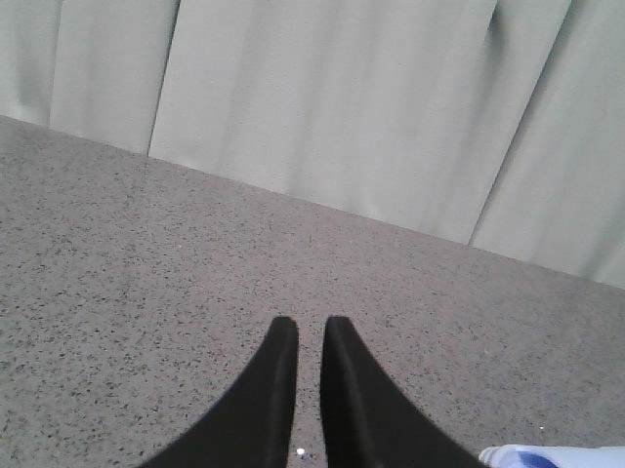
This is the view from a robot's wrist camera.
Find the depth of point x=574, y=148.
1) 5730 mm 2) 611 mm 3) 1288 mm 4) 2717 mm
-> 2
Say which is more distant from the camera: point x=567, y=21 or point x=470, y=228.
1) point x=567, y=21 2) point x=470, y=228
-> 2
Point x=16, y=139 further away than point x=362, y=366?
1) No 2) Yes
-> 2
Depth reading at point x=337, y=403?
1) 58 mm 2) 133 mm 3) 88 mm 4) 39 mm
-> 3
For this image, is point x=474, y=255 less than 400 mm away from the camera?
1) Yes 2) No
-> 2
